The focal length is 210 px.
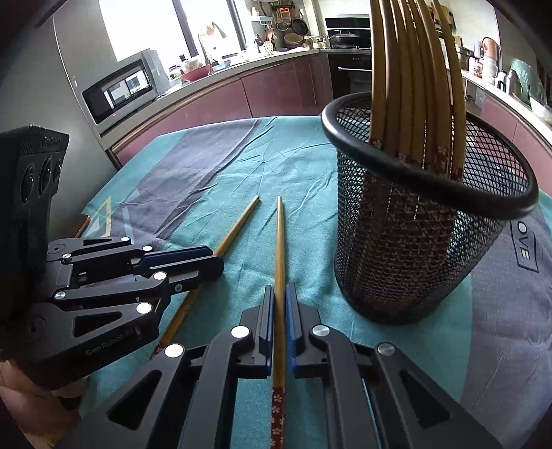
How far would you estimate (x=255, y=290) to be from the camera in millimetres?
122

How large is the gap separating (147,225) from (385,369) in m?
0.22

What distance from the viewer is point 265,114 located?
103.1 cm

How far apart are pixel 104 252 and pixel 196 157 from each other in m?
0.19

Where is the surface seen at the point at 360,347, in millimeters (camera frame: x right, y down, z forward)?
(30, 40, 66)

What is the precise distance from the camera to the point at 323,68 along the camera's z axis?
1497mm

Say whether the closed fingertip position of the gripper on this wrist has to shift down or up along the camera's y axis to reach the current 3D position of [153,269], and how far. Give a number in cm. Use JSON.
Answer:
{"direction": "up", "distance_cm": 1.9}

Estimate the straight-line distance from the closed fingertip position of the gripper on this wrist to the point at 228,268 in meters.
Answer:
0.04

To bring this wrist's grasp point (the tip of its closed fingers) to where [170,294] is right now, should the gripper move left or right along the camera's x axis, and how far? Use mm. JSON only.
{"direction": "left", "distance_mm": 57}

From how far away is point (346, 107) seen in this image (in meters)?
0.07

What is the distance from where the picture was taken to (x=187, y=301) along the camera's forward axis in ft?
0.41

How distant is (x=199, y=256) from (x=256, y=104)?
3.510 ft

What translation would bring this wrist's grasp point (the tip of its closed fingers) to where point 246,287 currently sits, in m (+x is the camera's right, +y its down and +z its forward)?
(-0.020, -0.007, -0.005)

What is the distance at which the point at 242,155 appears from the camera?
0.22m

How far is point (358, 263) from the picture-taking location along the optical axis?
0.273ft

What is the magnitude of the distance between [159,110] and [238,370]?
733 millimetres

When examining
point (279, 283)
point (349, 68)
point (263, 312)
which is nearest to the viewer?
point (263, 312)

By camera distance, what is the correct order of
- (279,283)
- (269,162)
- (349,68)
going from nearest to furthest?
(279,283) → (269,162) → (349,68)

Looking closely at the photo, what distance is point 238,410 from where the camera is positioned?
8.0 centimetres

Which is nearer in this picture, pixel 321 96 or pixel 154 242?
pixel 154 242

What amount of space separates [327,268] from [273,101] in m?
1.26

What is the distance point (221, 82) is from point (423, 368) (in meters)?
0.99

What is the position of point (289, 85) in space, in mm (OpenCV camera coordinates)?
(84, -1053, 1178)

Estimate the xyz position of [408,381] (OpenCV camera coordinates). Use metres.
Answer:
(0.041, 0.044, 0.045)

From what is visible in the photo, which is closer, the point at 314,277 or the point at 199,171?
the point at 314,277

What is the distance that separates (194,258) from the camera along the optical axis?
119 mm
